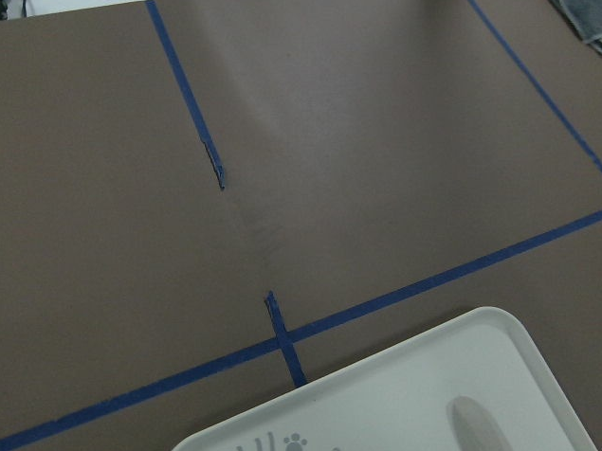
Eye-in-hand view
- how far point 6,40 from point 512,256
(in millimeters)
- 479 millimeters
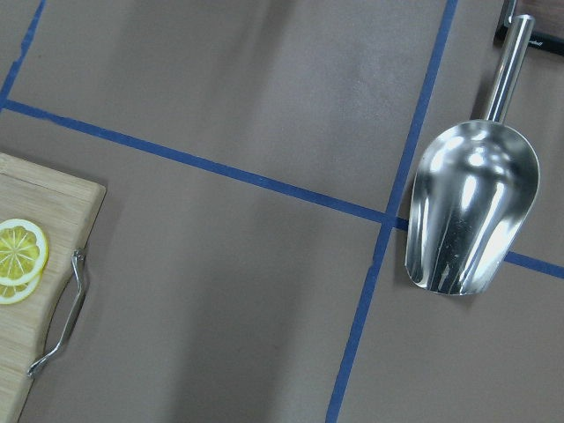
- how far point 389,258 from point 406,141
(in millimeters)
- 110 millimeters
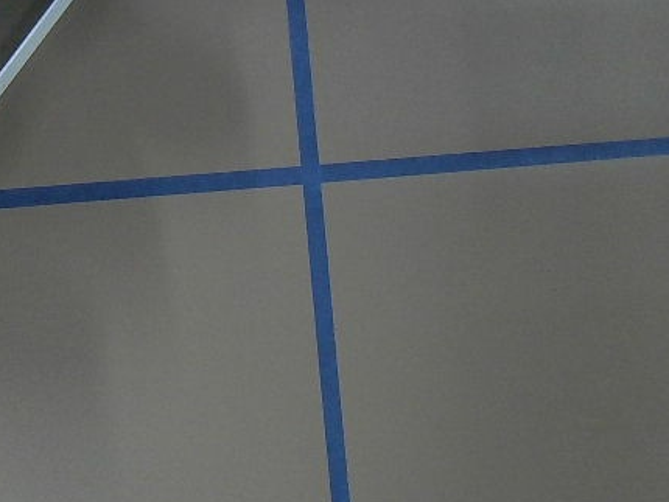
- how far point 535,163 from point 193,456
(in millimeters)
- 245 millimeters
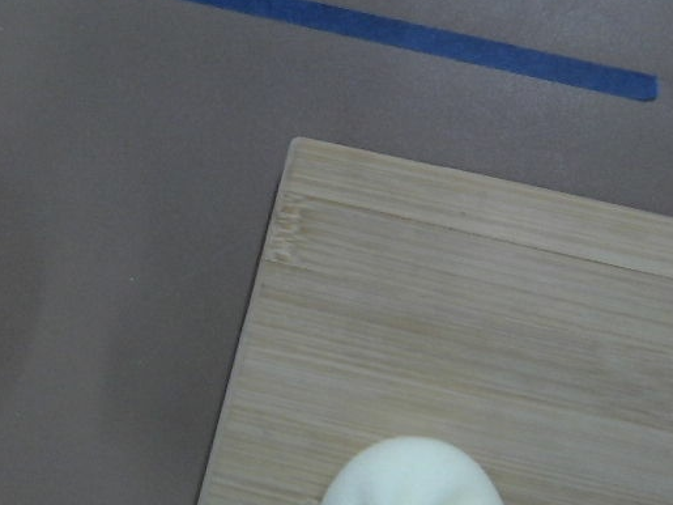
- how far point 539,3 from point 464,472
(in millimeters)
- 163 millimeters
